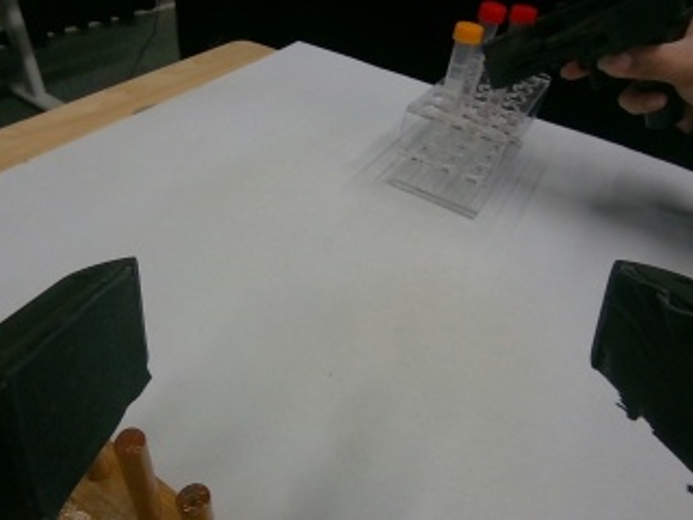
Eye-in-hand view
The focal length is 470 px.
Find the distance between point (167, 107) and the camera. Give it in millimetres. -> Approximately 461 millimetres.
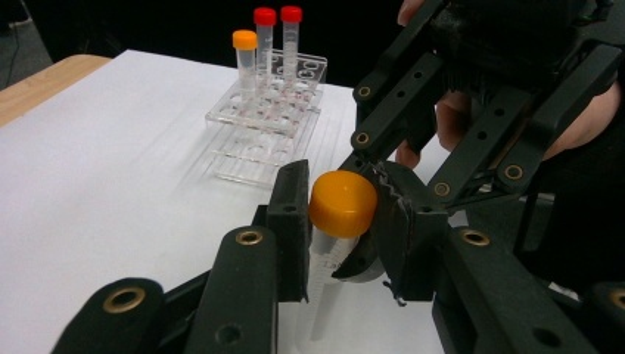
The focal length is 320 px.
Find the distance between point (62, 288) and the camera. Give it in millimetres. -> Approximately 226 millimetres.
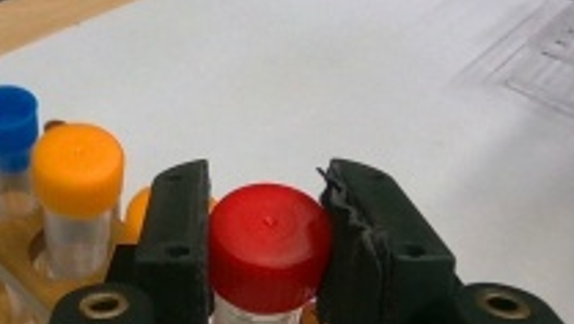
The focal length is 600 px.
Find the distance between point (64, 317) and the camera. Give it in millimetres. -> Approximately 65 millimetres.
